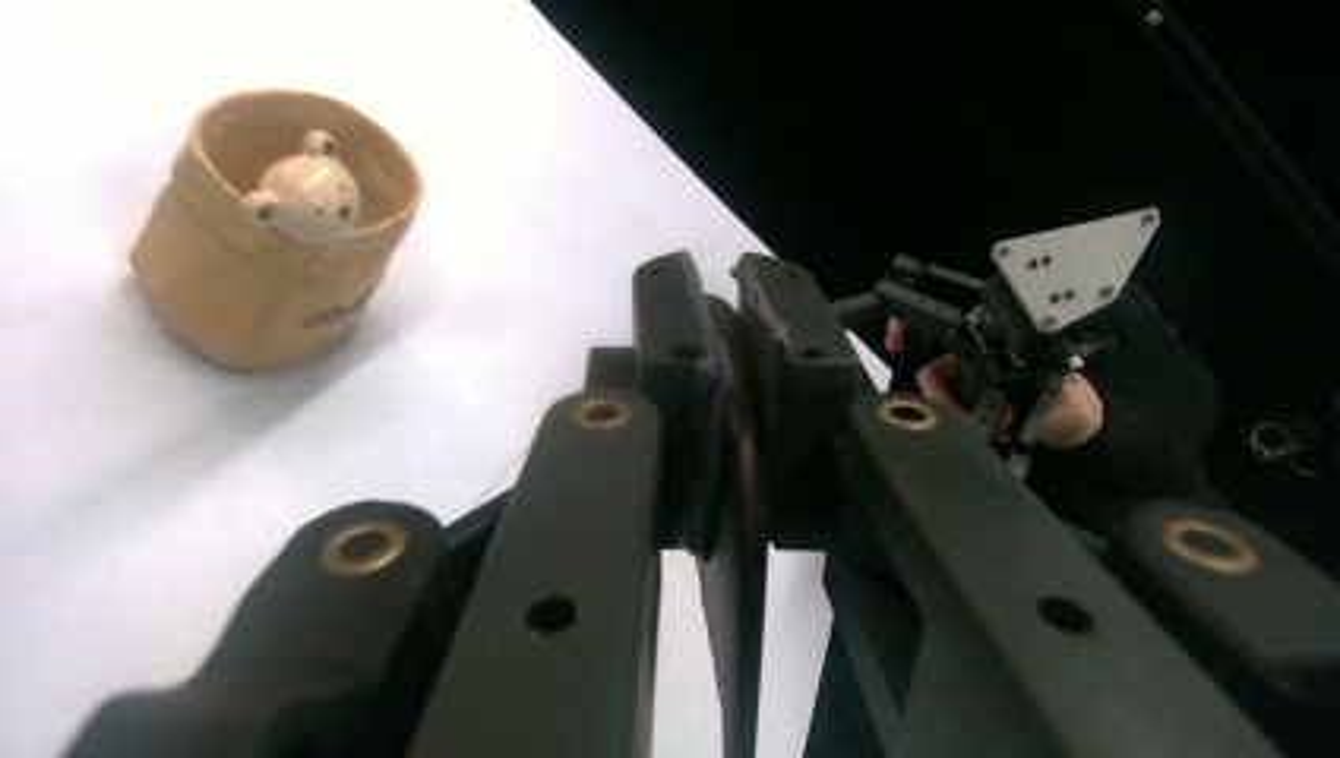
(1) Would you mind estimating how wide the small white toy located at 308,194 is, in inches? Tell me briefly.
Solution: Somewhere near 1.1 in.
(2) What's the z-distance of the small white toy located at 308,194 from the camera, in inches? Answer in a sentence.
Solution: I'd estimate 8.0 in.
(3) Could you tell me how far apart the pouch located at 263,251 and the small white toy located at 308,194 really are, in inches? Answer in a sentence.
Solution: I get 1.3 in.
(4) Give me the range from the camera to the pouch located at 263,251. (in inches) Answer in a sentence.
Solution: I'd estimate 8.7 in.
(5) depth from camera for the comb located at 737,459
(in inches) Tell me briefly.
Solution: Close to 3.6 in.
